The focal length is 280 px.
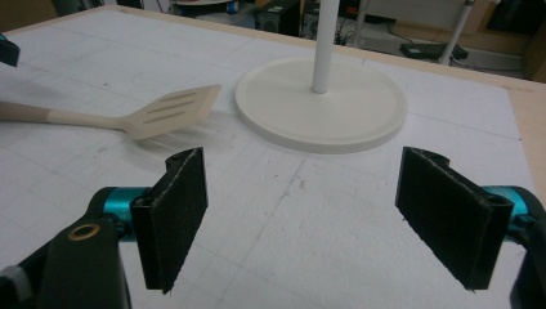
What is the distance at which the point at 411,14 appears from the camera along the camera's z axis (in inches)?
70.09

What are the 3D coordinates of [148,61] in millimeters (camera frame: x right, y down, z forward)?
(-192, -144, 431)

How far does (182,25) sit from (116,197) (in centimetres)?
57.1

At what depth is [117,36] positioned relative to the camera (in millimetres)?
508

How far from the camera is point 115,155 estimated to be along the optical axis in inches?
10.62

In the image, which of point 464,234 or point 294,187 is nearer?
point 464,234

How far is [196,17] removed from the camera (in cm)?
276.5

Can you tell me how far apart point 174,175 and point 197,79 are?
33.5 centimetres

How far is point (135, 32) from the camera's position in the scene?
52.4 centimetres

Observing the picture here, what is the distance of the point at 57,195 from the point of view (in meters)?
0.232

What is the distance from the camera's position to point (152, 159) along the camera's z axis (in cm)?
26.6

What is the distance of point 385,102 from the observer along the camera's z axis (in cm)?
32.6

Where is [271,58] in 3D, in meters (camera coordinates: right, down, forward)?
(-0.003, -0.151, 0.442)

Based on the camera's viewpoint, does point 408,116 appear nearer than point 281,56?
Yes

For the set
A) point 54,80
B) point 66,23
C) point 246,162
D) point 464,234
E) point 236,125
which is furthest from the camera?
point 66,23

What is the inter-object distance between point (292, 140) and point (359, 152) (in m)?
0.068

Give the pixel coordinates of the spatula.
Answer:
(151, 116)

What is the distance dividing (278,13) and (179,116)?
1.619 metres
